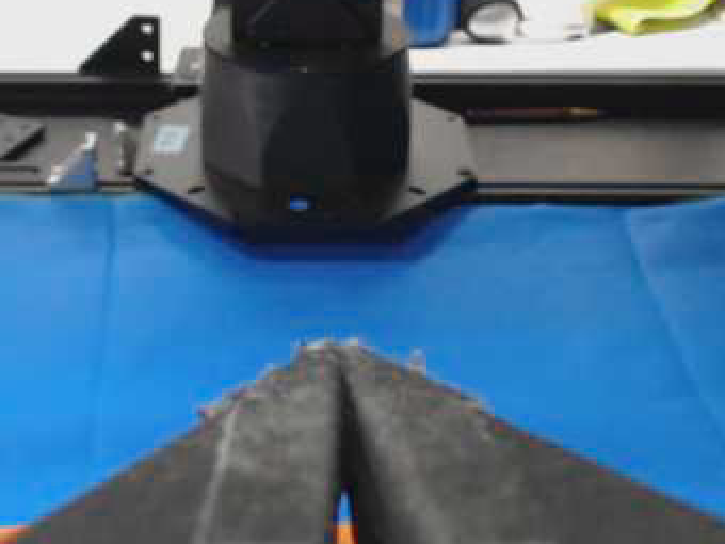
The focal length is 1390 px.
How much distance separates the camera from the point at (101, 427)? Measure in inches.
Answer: I'd estimate 24.9 inches.
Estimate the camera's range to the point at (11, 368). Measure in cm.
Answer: 67.1 centimetres, roughly.
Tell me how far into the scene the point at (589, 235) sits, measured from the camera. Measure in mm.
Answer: Maybe 794 millimetres.
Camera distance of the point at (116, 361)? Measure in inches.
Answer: The depth is 26.6 inches.
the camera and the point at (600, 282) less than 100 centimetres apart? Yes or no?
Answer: yes
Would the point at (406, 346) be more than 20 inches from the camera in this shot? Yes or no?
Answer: yes
